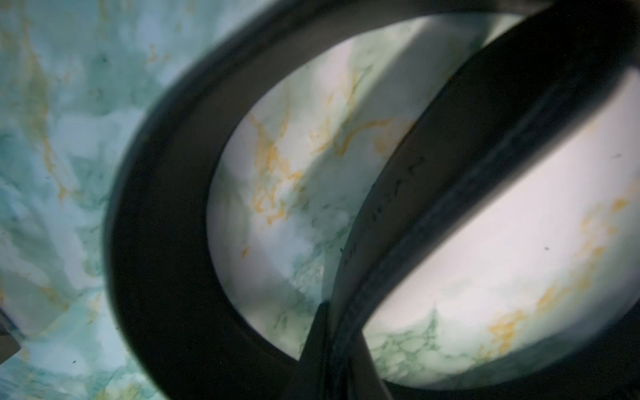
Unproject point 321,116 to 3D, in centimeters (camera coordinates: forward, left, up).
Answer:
(6.5, 0.3, 1.9)

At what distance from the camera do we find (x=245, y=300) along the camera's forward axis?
0.100 m

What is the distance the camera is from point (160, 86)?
67 mm

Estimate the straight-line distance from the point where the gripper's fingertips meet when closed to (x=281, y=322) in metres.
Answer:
0.025

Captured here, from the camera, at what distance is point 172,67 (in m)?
0.064

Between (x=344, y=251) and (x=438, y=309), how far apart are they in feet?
0.147

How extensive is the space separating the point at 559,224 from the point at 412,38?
6.9cm

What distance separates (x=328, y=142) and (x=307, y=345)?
5.9cm

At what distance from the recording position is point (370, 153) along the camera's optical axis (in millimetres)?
67

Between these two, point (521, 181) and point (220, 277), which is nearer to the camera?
point (521, 181)

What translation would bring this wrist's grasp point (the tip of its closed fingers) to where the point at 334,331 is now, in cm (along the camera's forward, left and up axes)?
(-2.5, -0.1, 0.9)

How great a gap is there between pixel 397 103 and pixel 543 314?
9.3 centimetres

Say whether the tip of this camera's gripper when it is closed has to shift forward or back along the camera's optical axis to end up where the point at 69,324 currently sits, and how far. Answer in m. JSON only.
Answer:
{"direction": "forward", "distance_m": 0.030}

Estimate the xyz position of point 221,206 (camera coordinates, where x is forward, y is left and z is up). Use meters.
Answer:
(0.081, 0.040, -0.006)

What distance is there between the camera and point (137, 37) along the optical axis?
0.062 m

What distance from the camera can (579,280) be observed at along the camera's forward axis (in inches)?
3.00

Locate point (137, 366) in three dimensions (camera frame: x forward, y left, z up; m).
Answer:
(0.135, 0.117, -0.101)

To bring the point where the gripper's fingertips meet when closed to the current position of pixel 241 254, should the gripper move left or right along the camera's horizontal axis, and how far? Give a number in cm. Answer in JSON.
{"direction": "left", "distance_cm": 3.6}

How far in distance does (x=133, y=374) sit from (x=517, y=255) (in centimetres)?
21.5

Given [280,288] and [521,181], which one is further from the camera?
[280,288]

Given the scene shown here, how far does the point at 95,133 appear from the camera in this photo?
0.076m

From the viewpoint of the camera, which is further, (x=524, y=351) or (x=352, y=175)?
(x=524, y=351)

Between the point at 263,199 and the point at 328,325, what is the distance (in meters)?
0.047

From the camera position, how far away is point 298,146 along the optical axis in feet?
0.226

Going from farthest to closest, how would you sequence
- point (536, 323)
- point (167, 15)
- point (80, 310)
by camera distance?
point (80, 310) > point (536, 323) > point (167, 15)

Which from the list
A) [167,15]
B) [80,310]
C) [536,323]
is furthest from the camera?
[80,310]

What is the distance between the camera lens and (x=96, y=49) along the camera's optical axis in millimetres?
65
